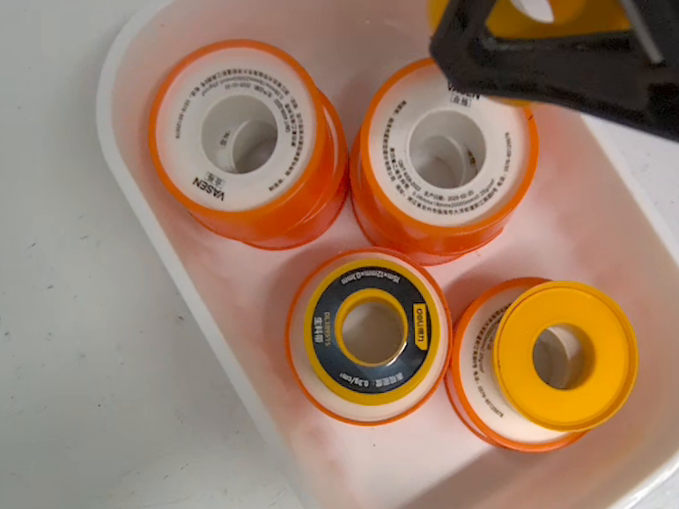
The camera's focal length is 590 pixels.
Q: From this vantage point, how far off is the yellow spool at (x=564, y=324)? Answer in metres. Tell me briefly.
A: Close to 0.240 m.
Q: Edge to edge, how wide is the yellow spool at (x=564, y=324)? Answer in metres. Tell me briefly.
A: Just about 0.056 m.
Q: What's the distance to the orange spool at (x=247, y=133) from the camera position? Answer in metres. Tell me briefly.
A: 0.250 m.
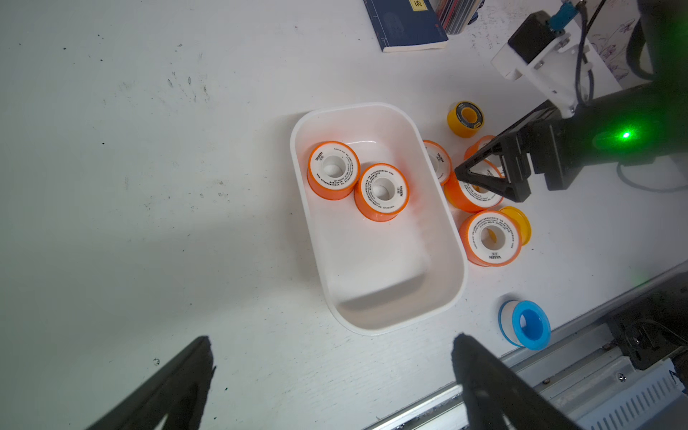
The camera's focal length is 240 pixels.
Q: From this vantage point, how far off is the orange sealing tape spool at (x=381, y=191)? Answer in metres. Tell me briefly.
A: Close to 0.345 m.
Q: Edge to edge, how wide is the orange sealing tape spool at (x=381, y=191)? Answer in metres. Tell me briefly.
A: Just about 0.075 m.
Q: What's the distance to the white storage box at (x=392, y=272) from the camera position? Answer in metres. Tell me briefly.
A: 0.312 m.
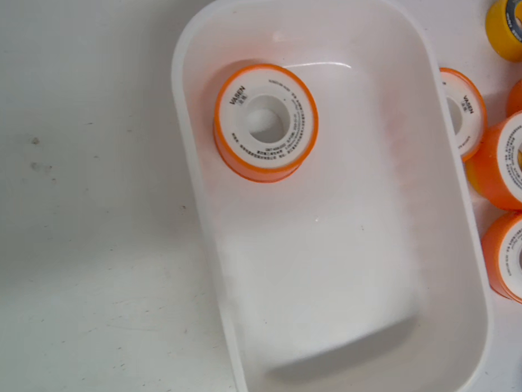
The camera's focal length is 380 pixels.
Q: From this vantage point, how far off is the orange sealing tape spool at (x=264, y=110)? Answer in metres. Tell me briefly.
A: Close to 0.266 m.
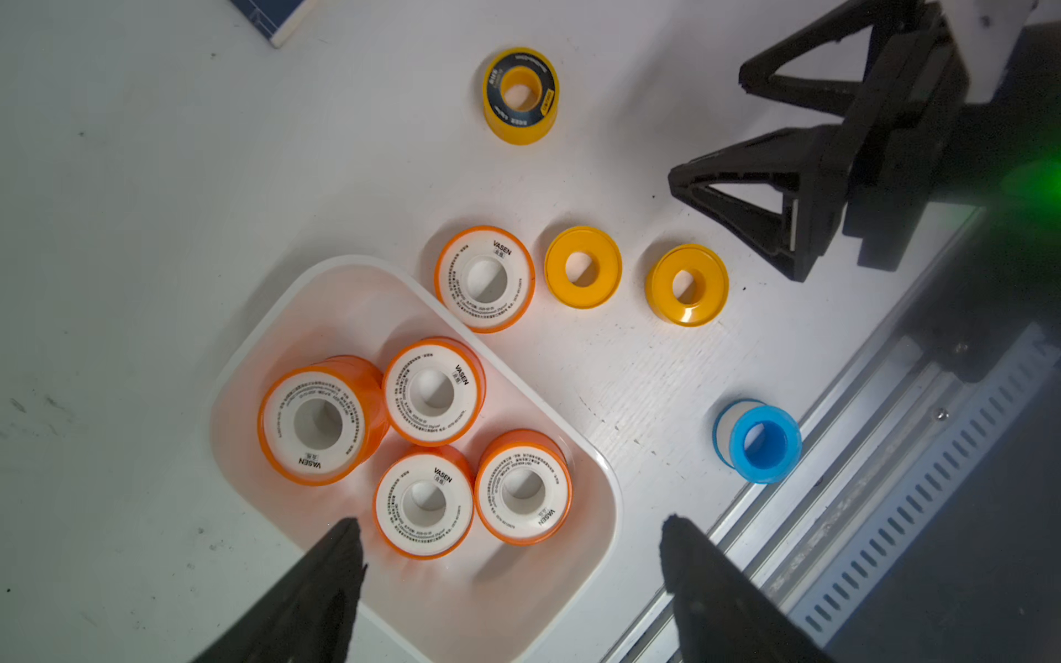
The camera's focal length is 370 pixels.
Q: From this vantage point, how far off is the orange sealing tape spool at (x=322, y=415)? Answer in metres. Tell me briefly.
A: Close to 0.248 m.
